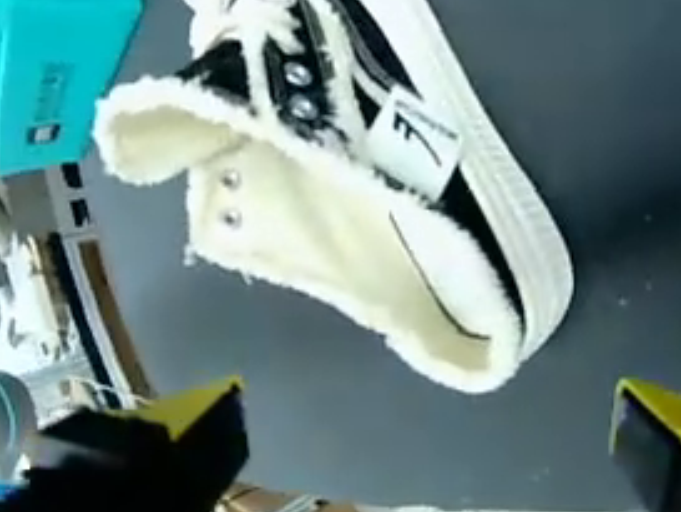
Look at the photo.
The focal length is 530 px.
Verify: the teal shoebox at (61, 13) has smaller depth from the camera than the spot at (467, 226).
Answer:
No
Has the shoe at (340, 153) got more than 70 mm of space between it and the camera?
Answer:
Yes
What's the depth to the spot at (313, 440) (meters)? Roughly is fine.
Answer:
0.42 m
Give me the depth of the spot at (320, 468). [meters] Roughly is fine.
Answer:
0.43 m
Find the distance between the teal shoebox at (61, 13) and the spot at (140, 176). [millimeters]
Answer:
332 mm
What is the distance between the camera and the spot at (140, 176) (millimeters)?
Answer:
202 mm
